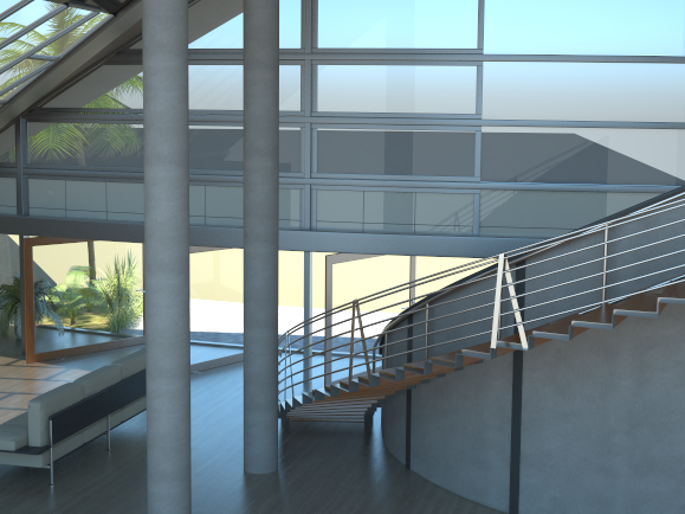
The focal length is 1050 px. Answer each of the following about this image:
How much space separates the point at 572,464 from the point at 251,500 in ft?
10.7

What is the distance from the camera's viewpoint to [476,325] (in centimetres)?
1052

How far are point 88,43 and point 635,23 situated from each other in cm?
755

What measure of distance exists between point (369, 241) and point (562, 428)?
5.52m

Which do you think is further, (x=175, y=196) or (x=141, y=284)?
(x=141, y=284)

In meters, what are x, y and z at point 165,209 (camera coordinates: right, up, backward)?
(-1.50, 0.41, -8.99)

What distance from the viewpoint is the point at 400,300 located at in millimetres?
16336

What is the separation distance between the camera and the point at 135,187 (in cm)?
1618

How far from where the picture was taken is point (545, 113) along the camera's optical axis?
14.4m

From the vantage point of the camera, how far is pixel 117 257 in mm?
17706

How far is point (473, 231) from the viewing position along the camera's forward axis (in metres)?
14.7

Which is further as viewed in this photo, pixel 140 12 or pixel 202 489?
pixel 140 12

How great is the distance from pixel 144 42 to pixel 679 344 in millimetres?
5355

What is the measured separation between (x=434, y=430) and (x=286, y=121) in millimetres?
5780

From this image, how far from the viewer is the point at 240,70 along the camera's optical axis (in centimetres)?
1536

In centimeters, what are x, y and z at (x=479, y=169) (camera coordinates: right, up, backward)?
(193, 122, -1462)

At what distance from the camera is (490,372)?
10419mm

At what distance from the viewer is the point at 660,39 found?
14.1 meters

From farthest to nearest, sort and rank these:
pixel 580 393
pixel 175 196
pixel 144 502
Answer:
pixel 144 502 → pixel 580 393 → pixel 175 196

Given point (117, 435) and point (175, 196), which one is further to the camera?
point (117, 435)

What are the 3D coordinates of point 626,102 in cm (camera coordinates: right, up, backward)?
(391, 213, -1421)

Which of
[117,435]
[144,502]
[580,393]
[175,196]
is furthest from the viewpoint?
[117,435]

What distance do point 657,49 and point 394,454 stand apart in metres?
6.60
